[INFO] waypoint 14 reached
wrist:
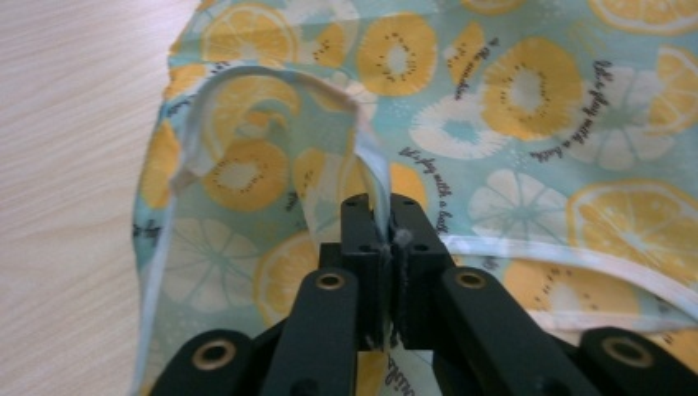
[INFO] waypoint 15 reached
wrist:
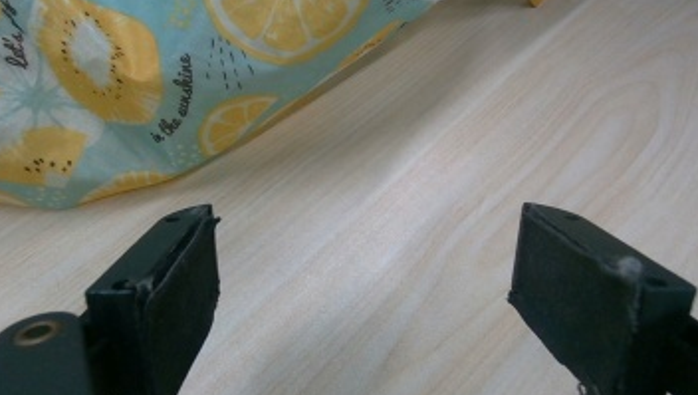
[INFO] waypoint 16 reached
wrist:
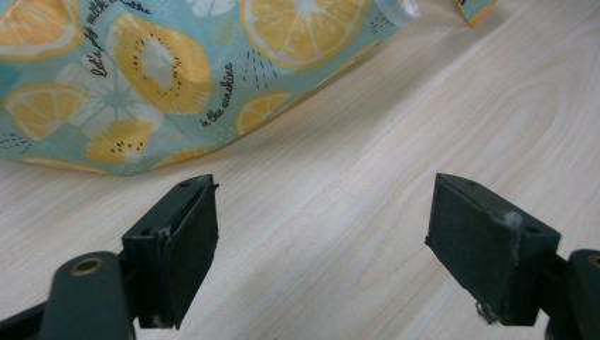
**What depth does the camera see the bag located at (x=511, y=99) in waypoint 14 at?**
~6.7 inches

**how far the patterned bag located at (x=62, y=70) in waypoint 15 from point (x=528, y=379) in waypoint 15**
~6.8 inches

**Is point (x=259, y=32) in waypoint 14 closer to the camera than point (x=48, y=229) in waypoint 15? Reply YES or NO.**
NO

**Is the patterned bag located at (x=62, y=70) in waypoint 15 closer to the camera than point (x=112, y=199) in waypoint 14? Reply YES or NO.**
YES

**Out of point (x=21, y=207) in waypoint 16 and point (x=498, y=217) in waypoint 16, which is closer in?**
Point (x=498, y=217) in waypoint 16

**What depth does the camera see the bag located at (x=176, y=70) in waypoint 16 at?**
~5.3 inches

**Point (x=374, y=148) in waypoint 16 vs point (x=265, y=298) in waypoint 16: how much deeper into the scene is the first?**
~1.6 inches

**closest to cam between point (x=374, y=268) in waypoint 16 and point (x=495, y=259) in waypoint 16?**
Point (x=495, y=259) in waypoint 16

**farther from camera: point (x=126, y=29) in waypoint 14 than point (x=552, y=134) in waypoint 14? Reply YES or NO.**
YES

